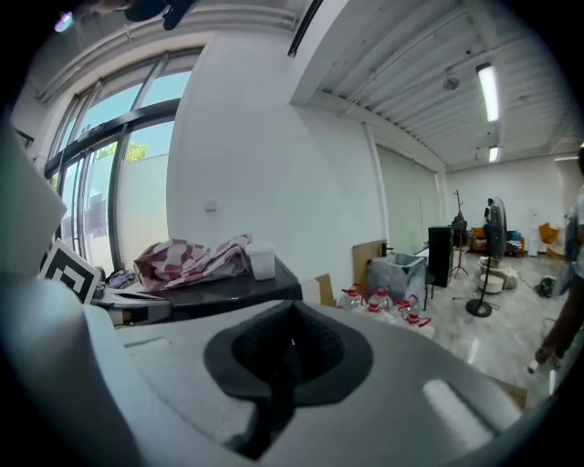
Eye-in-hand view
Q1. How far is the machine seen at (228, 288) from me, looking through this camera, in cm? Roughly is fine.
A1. Approx. 33 cm.

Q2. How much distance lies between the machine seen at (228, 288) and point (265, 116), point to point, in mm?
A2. Approx. 1538 mm.

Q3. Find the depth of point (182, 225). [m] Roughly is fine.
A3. Approx. 0.93 m.

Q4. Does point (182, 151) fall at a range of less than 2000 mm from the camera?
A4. Yes.

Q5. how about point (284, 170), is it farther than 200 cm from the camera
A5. No.

